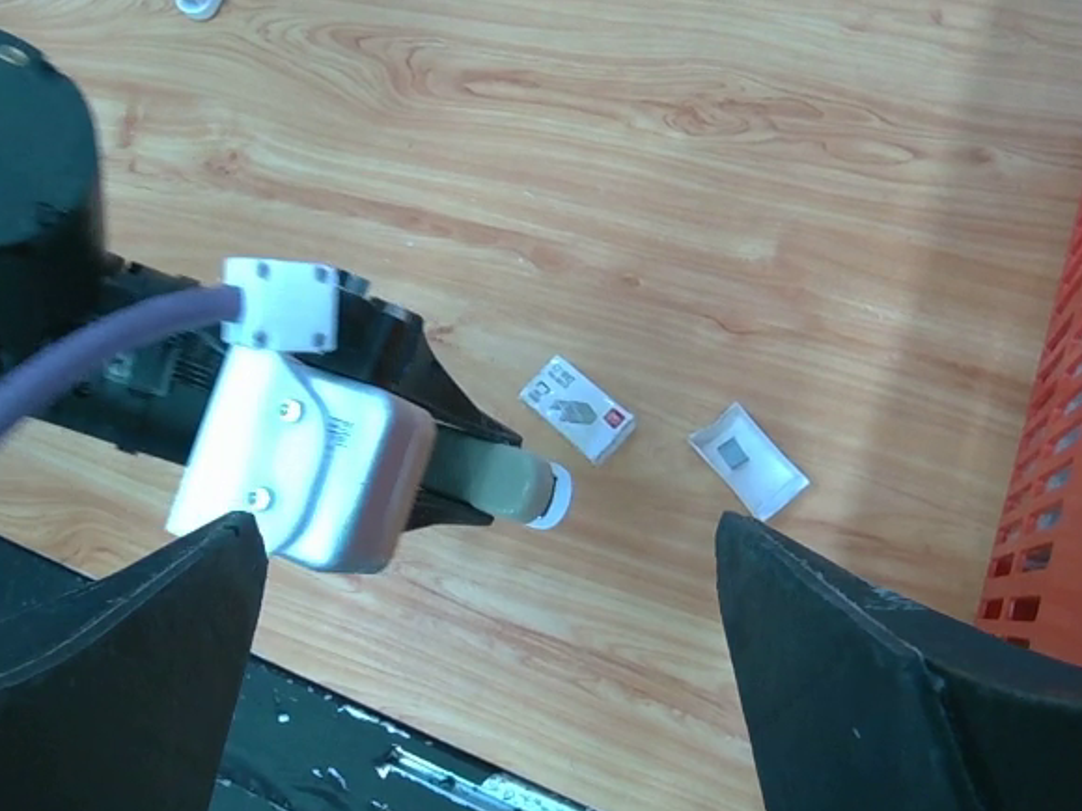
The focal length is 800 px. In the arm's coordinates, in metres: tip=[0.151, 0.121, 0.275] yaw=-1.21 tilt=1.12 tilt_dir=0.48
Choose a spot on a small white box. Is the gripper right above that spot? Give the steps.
Small white box: at (564, 398)
Where the gripper would land: (611, 588)
Error right in the picture ≈ -0.018 m
Error up in the picture ≈ 0.094 m
Picture right, in the arm's axes = (cos(yaw), sin(yaw)) = (cos(-1.21), sin(-1.21)) = (0.353, -0.936)
Picture up, in the arm's axes = (-sin(yaw), cos(yaw)) = (0.936, 0.353)
Move = error right × picture right + error up × picture up = -0.018 × (0.353, -0.936) + 0.094 × (0.936, 0.353) = (0.082, 0.050) m
Goal = tip + move = (0.151, 0.121) + (0.082, 0.050) = (0.233, 0.171) m
Length of the move = √(0.082² + 0.050²) = 0.096 m
Lined up (within 0.02 m)? 0.096 ≥ 0.02, so no
